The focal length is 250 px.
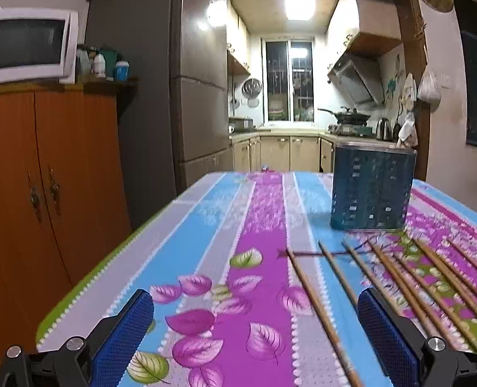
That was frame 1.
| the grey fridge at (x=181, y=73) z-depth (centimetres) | 89.9 |
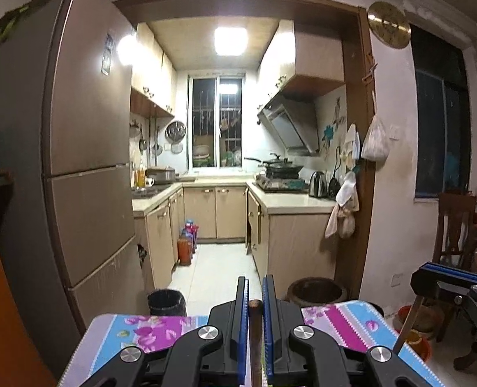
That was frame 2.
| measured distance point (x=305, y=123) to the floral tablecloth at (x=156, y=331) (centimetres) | 204.0 |
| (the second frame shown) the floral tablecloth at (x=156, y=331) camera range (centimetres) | 52.4 |
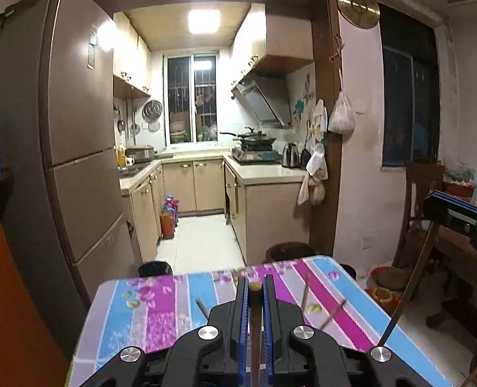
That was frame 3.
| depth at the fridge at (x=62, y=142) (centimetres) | 70.2 |
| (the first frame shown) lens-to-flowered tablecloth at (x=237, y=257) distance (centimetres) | 33.5 |
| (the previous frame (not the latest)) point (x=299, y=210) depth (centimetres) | 161.2 |
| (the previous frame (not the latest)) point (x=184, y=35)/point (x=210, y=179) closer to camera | point (x=184, y=35) |
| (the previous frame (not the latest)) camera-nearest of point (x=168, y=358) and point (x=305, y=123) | point (x=168, y=358) |
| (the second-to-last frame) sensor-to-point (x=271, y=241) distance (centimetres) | 163.4 |
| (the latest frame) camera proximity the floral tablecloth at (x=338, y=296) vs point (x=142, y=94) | floral tablecloth at (x=338, y=296) |
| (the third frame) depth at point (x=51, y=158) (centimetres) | 65.1 |
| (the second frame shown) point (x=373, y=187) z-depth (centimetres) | 132.2 |
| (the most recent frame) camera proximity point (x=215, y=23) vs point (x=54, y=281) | point (x=54, y=281) |
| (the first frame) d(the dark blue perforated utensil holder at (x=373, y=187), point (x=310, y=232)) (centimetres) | 12.7 |
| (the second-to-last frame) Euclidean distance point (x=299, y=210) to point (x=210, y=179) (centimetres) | 177.8 |
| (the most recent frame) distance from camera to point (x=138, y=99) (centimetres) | 316.0 |
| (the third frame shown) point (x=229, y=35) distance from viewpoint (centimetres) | 272.4 |
